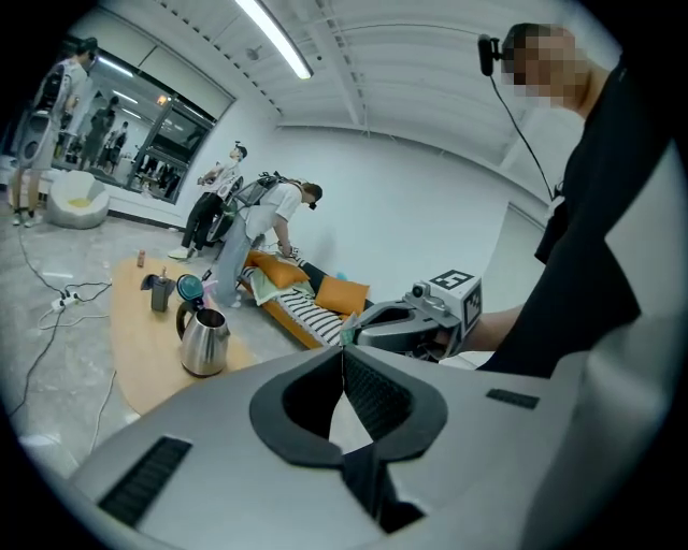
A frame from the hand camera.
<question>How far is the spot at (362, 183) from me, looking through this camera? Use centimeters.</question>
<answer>About 182.5 cm.</answer>
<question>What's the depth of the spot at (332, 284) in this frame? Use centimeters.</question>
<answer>The camera is 172.1 cm from the spot at (332, 284).</answer>
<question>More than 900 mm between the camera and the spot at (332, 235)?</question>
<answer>Yep</answer>
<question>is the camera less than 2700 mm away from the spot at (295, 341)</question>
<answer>Yep</answer>
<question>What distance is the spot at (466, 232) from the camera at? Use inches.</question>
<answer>I'd estimate 56.0 in.</answer>
